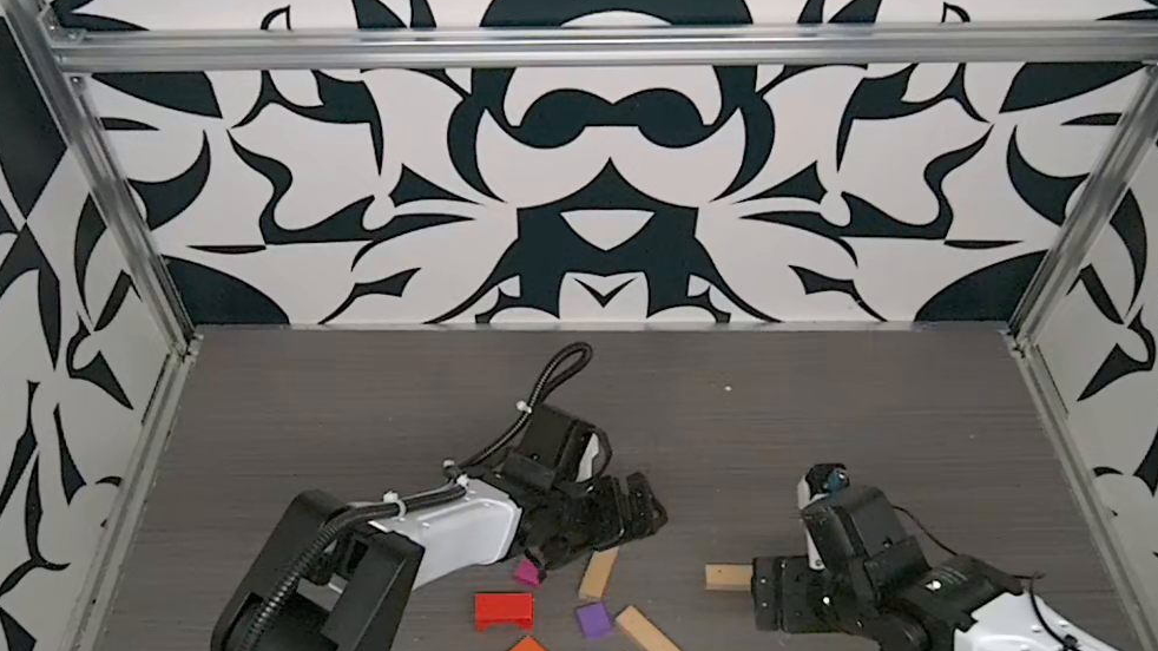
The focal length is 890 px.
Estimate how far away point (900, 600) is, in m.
0.62
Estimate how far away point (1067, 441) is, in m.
1.18
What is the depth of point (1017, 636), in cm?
56.2
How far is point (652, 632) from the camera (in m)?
0.94
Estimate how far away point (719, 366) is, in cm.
125.9
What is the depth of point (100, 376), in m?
1.10
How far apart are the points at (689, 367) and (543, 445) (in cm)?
47.9
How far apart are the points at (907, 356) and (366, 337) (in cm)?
75.8
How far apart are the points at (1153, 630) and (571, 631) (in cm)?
65.8
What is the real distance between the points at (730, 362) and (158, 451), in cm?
77.4
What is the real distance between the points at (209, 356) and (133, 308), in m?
0.11
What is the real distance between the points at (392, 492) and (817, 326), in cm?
84.6
